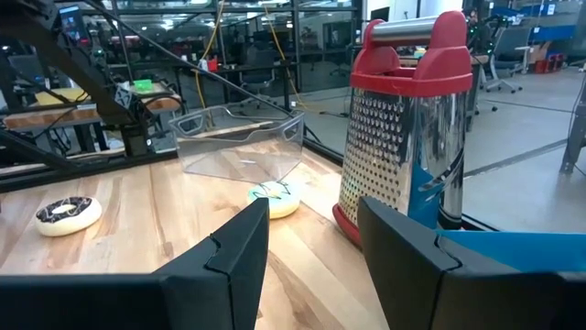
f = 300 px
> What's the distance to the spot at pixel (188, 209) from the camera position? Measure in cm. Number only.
48.2
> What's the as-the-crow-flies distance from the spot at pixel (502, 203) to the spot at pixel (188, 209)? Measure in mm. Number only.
2208
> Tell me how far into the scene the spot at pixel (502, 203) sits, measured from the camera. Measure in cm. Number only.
200.3
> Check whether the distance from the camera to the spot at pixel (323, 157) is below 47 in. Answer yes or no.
Yes.
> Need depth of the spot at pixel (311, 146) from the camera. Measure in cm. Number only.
70.6
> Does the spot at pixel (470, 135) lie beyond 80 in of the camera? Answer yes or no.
Yes.
